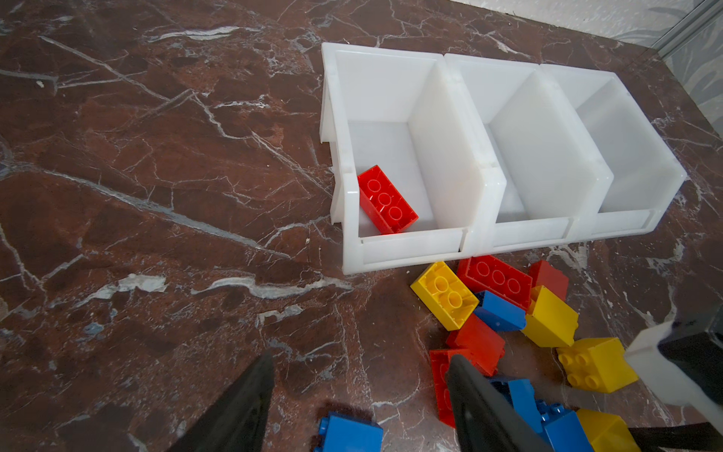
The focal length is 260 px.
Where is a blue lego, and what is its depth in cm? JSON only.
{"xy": [347, 434], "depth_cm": 17.2}
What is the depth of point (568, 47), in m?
0.49
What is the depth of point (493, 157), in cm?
21.1
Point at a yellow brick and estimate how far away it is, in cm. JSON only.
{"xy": [450, 300], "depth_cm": 22.5}
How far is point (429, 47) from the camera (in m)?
0.39
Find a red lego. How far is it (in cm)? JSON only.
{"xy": [382, 203], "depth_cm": 24.6}
